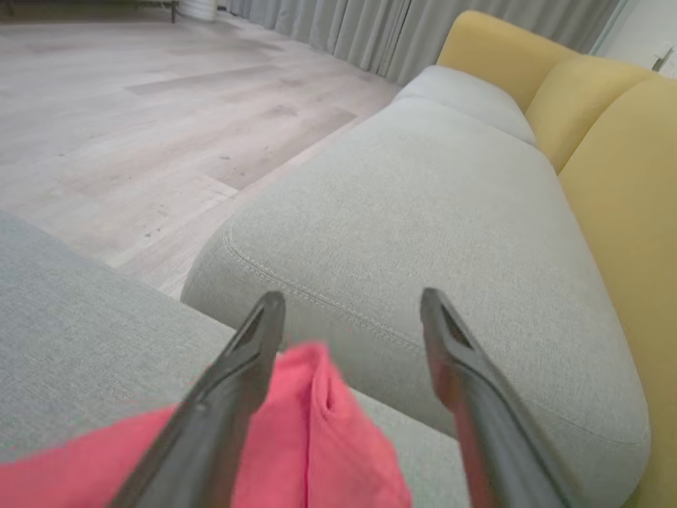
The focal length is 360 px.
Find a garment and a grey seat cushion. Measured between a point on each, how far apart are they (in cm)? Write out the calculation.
Garment: pixel (319, 457), depth ≈ 21.3 cm
Grey seat cushion: pixel (424, 206), depth ≈ 52.1 cm
Difference across the image ≈ 23.9 cm
Depth difference = 52.1 - 21.3 = 30.8 cm
Total distance = √(difference across the image² + depth difference²) = √(23.9² + 30.8²) = 39.0 cm
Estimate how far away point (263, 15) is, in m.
3.18
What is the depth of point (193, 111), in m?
1.41
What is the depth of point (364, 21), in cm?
295.9
